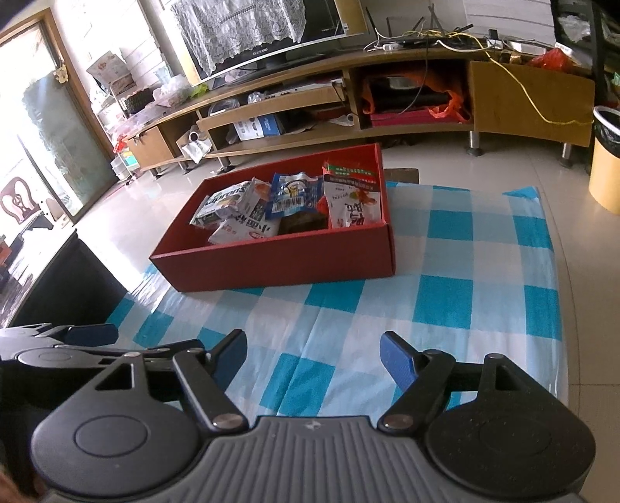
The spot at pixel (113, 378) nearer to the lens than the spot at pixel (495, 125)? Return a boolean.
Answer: True
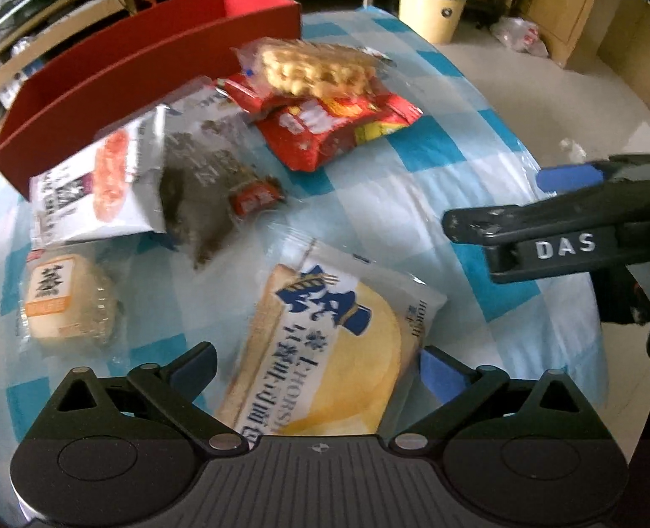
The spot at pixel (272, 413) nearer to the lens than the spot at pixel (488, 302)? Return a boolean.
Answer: True
